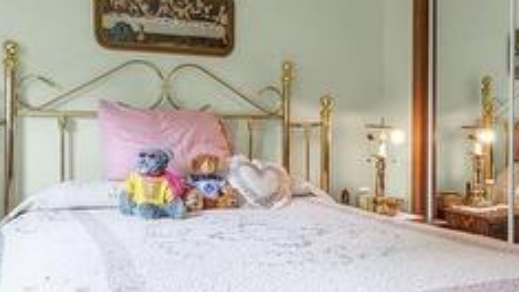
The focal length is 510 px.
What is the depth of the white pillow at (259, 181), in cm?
241.8
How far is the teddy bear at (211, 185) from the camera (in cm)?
236.1
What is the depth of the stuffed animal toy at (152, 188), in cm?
210.4
